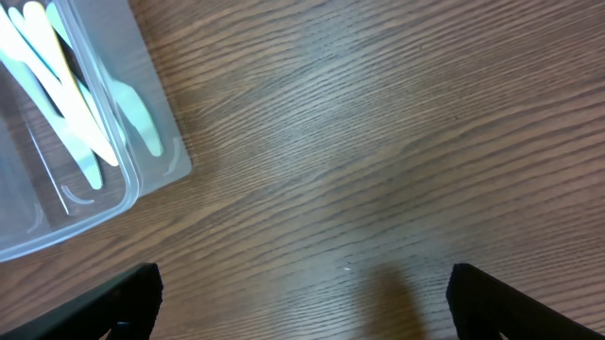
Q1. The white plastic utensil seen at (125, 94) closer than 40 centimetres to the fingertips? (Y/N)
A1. Y.

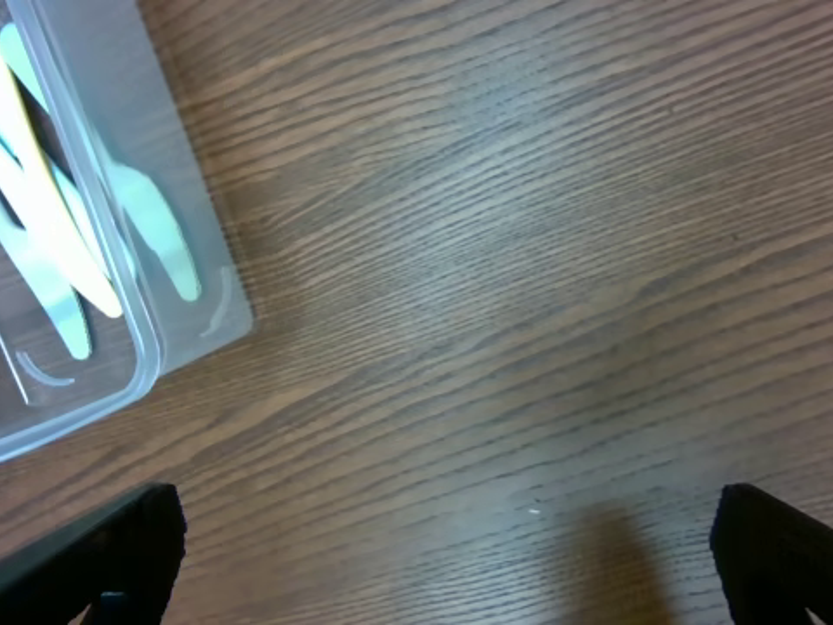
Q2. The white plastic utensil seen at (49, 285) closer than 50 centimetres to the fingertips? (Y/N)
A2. Y.

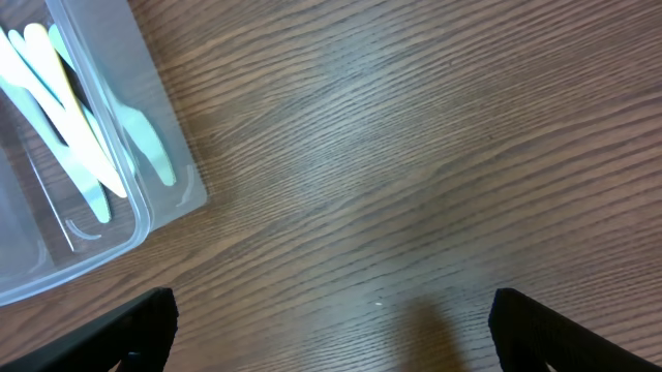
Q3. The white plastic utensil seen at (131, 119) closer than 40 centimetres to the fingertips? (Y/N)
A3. Y.

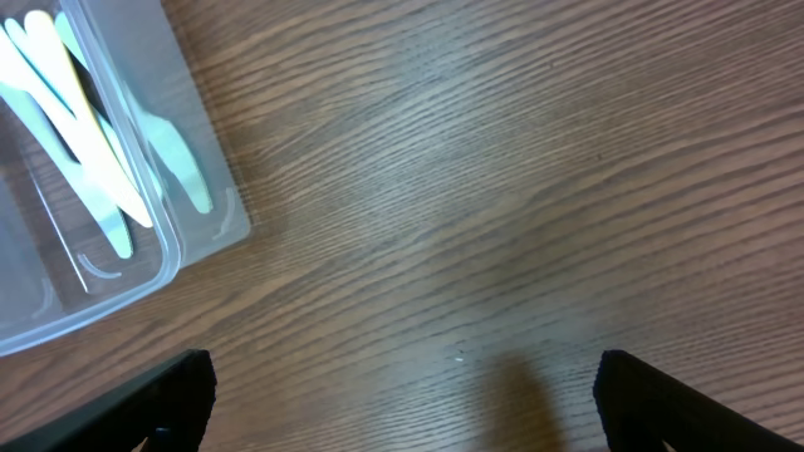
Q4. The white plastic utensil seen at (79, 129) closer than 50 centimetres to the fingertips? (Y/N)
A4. Y.

